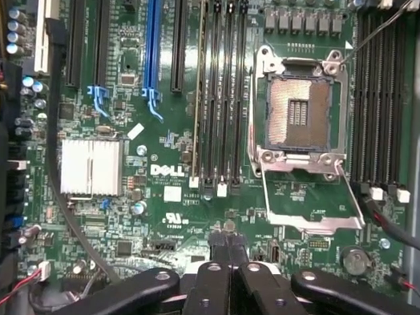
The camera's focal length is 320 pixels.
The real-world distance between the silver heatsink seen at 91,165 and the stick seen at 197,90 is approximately 9.9 centimeters.
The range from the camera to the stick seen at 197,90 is 24.3 centimeters.
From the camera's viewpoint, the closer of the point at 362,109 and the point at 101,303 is the point at 101,303.
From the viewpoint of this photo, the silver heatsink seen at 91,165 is 23.9 centimeters away.
